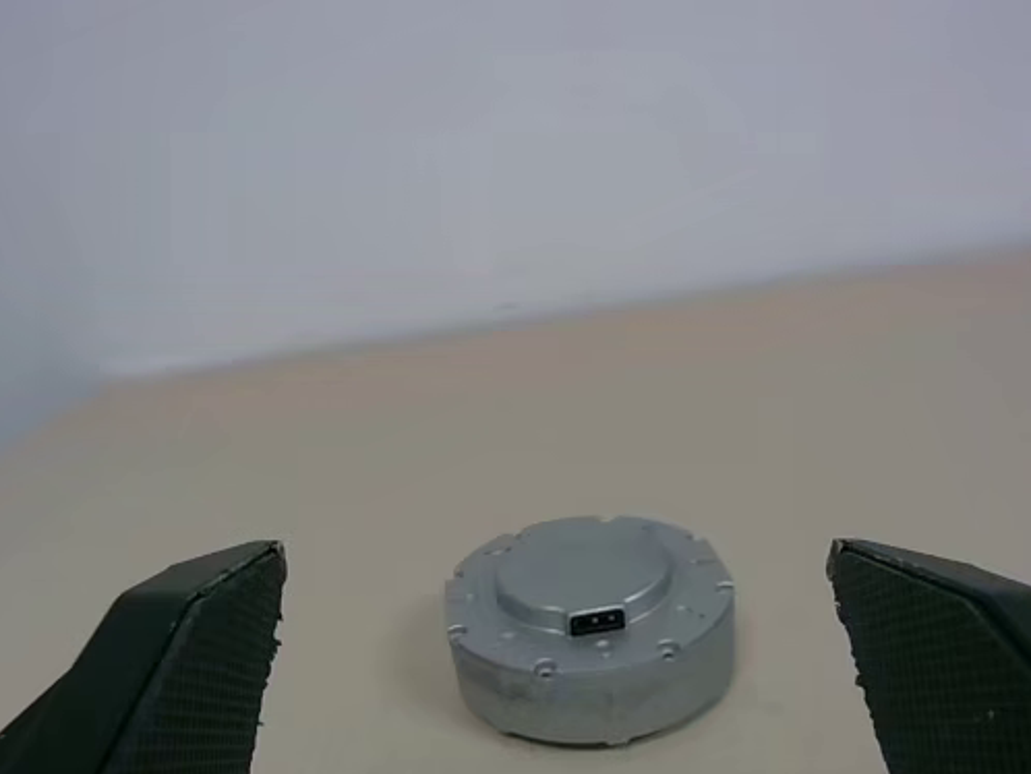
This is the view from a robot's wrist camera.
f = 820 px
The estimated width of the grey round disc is 3.2 inches.
